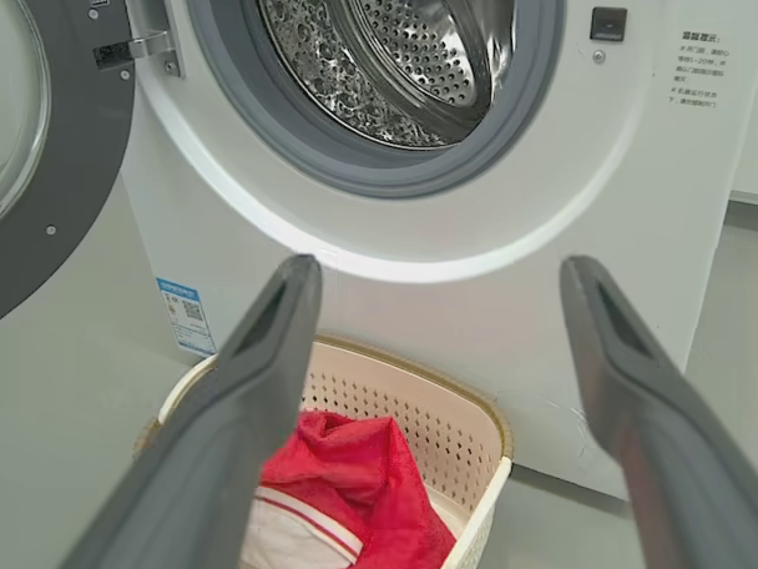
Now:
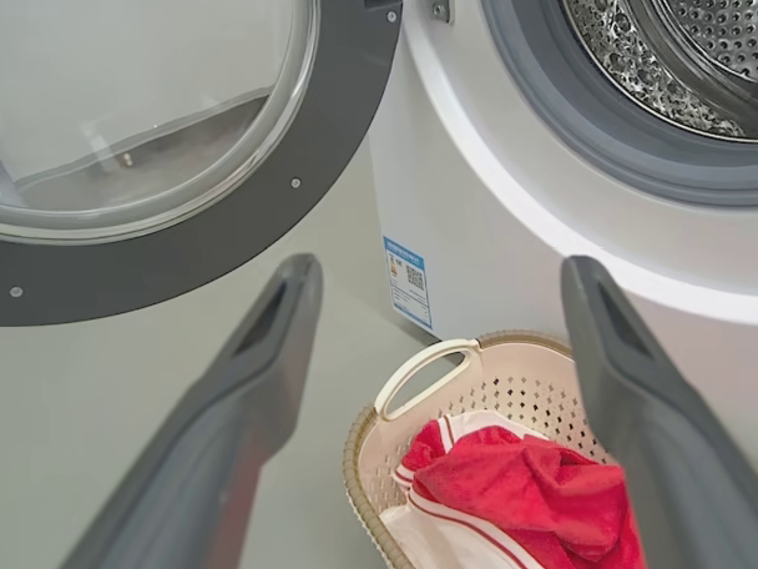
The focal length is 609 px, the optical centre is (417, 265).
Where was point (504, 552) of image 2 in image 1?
[288, 510]
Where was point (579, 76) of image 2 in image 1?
[301, 113]
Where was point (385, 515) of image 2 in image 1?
hidden
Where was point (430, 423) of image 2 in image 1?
hidden
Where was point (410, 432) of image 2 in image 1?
hidden
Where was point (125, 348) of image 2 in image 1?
out of view
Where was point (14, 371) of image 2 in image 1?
out of view
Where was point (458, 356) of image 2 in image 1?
hidden
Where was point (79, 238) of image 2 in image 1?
out of view
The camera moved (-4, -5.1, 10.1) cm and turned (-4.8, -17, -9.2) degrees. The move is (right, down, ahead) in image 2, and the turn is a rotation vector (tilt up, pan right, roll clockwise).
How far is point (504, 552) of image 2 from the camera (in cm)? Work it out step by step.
In image 1: (288, 510)
Lens distortion: small
With the camera's turn undone = (288, 510) rotated by (4.8, 17, 9.2) degrees = (440, 439)
Disparity in y = 439 - 552 = -113 px
Pixels from centre = 439 - 265 = 174 px
Depth = (focal length · move down - pixels from centre · move ahead) / disparity = (609 · (-5.1) - 174 · 10.1) / (-113) = (-3105.9 - 1757.4) / (-113) = -4863.3 / (-113) = 43.0 cm
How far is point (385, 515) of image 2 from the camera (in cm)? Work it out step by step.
In image 1: hidden, so can't triangulate
Estimated depth ≈ 44.6 cm
